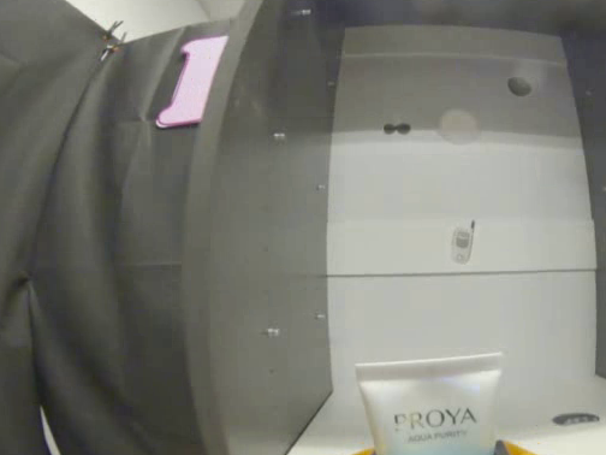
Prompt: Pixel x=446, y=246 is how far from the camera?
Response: Around 18.2 inches.

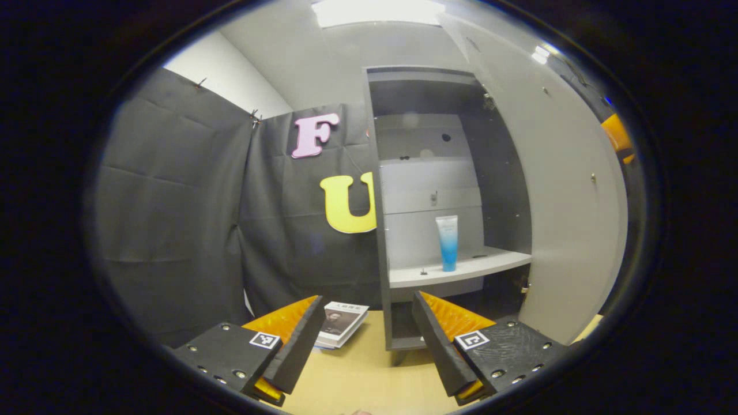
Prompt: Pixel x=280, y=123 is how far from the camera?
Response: Around 40.1 inches.

